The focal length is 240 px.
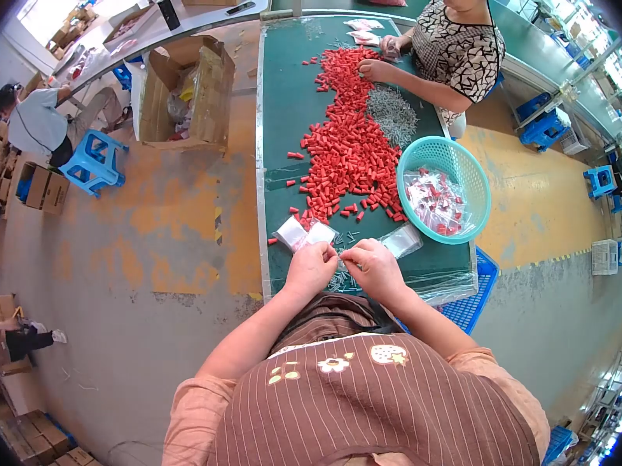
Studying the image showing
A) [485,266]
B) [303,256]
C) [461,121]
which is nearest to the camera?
[303,256]

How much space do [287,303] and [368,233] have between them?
1.047ft

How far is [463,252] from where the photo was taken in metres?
0.581

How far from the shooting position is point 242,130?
140.3 cm

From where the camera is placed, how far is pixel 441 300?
1.869 feet

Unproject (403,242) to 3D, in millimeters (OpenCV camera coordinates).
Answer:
(235, 23, 580)

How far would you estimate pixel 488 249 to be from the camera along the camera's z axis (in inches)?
58.80

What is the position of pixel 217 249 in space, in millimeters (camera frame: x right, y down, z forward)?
(-554, 95, 1356)

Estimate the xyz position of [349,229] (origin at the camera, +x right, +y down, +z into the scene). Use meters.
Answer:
(0.096, -0.009, 0.595)

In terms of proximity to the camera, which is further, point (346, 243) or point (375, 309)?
point (346, 243)

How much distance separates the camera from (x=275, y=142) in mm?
641

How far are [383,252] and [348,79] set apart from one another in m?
0.571

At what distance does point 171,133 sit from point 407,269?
5.015 ft

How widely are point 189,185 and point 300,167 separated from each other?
109.8cm

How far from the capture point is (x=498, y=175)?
1405 mm

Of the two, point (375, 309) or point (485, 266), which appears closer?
point (375, 309)

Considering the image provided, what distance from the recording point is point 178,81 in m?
1.169

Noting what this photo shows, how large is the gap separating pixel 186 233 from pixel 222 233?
263 millimetres

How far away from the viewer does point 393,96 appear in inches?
25.26

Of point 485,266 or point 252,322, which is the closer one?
point 252,322

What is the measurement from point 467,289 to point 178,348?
1534mm

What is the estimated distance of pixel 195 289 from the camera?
1320mm

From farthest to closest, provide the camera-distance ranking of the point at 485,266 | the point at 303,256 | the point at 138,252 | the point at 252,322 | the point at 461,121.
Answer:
the point at 138,252 > the point at 485,266 > the point at 461,121 > the point at 303,256 > the point at 252,322
